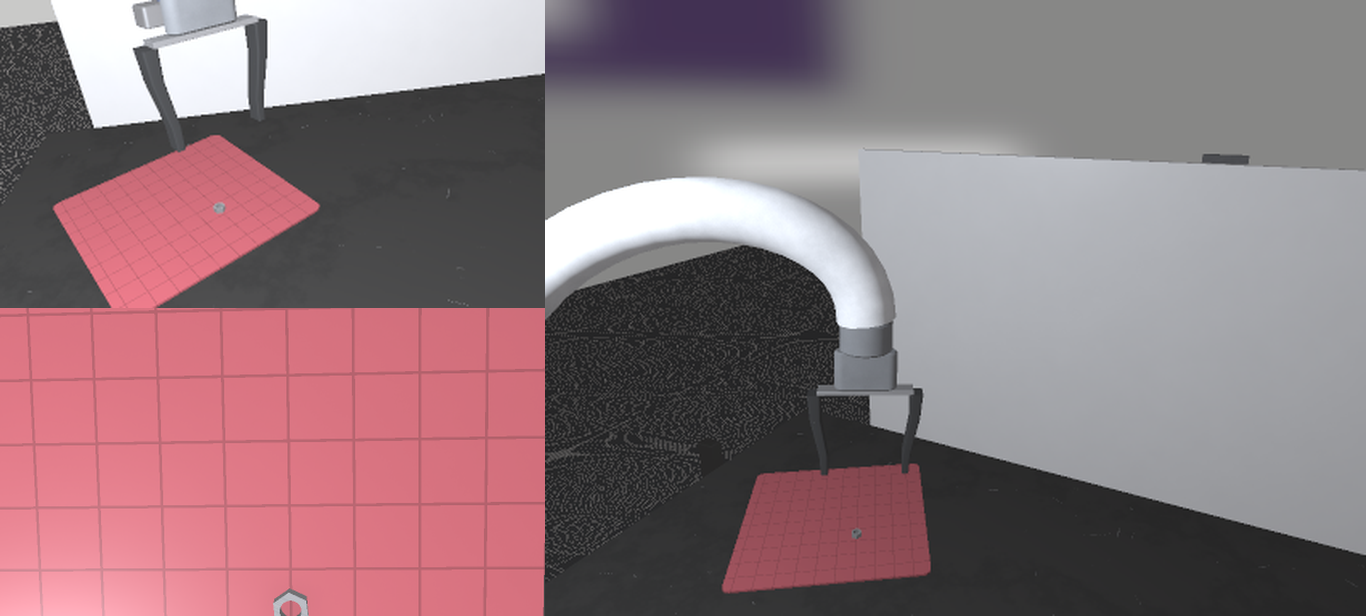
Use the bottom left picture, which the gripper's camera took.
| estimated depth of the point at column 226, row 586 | 225mm |
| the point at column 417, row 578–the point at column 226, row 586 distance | 75mm |
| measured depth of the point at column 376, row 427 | 218mm |
